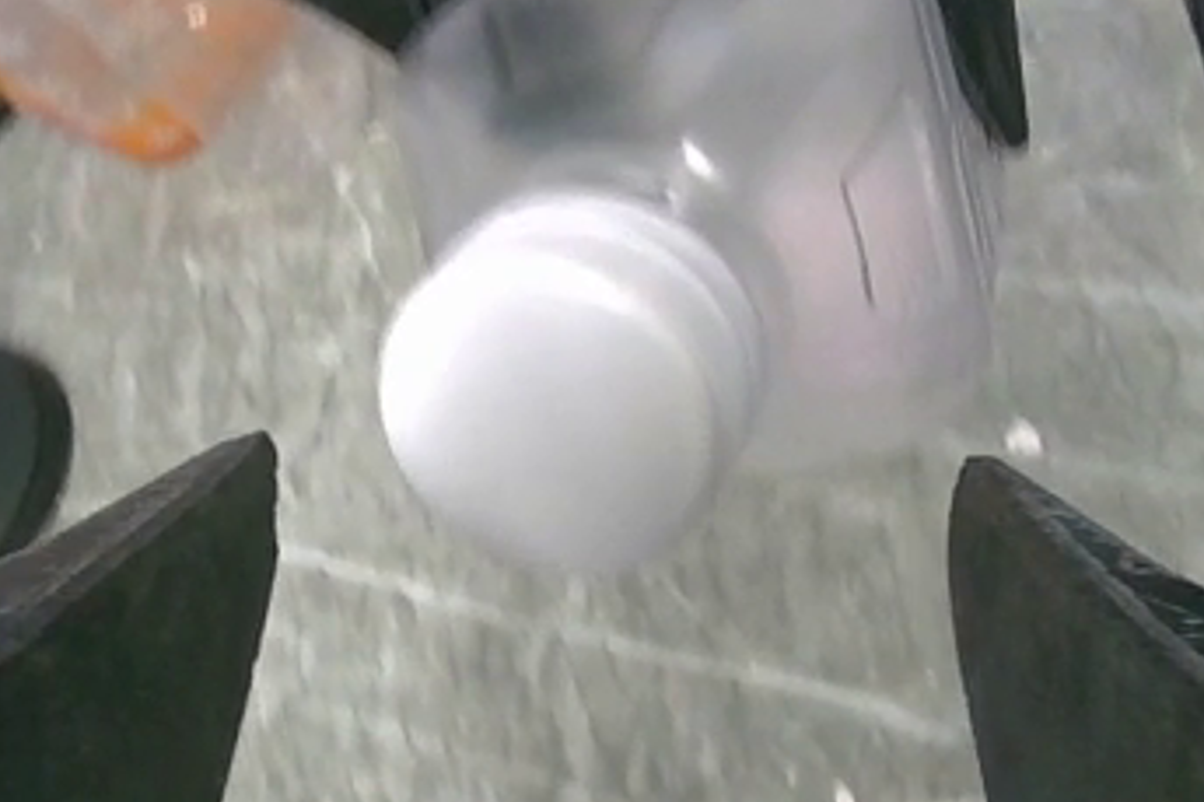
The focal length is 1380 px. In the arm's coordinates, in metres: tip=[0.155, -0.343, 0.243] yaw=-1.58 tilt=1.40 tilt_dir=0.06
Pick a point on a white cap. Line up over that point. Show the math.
White cap: at (575, 365)
Going straight down, the gripper lands at: (613, 486)
Offset right in the image ≈ 0.001 m
Offset up in the image ≈ 0.008 m
Image right, in the arm's axes = (cos(yaw), sin(yaw)) = (cos(-1.58), sin(-1.58)) = (-0.009, -1.000)
Image up, in the arm's axes = (-sin(yaw), cos(yaw)) = (1.000, -0.009)
Move = offset right × image right + offset up × image up = 0.001 × (-0.009, -1.000) + 0.008 × (1.000, -0.009) = (0.008, -0.001) m
Goal = tip + move = (0.155, -0.343) + (0.008, -0.001) = (0.163, -0.344) m
Length of the move = √(0.008² + (-0.001)²) = 0.008 m
Lined up before the move (within 0.02 m)? 0.008 < 0.02, so yes
